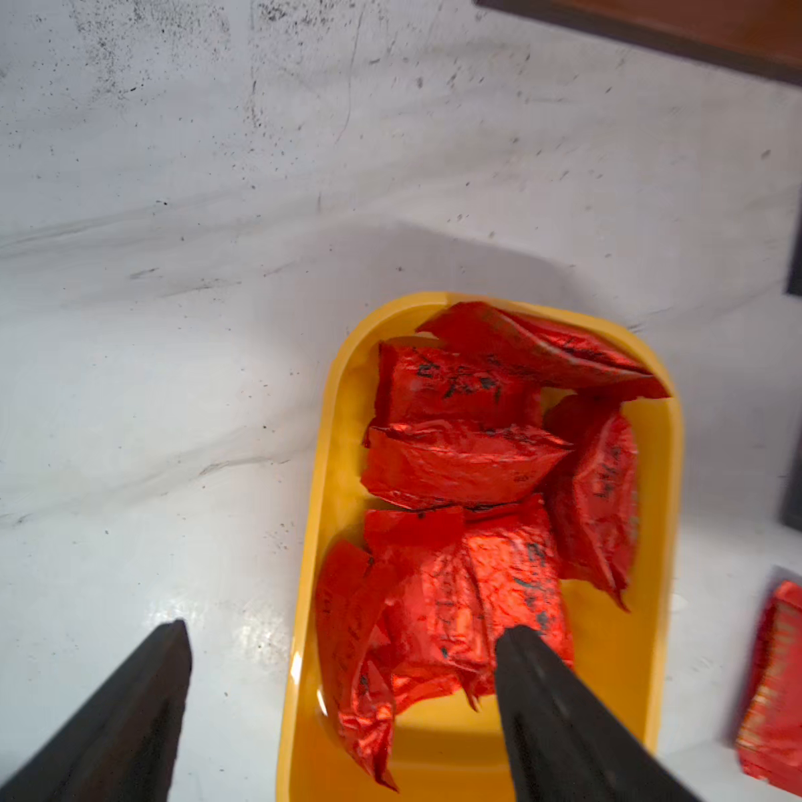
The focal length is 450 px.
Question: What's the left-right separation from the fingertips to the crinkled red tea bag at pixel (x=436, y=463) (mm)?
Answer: 41 mm right

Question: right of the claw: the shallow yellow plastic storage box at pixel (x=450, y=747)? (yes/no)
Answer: yes

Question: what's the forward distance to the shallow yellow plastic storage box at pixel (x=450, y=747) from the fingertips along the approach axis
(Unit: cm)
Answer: 8.1 cm

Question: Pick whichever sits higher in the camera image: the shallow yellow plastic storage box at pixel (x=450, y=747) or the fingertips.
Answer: the fingertips

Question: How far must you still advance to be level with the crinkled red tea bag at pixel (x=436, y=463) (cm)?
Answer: 11.1 cm

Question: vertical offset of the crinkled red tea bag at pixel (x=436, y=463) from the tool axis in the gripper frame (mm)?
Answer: 33 mm down

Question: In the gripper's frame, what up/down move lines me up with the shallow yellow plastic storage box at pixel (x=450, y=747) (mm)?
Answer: 193 mm down

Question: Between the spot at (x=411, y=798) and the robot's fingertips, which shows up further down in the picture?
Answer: the spot at (x=411, y=798)

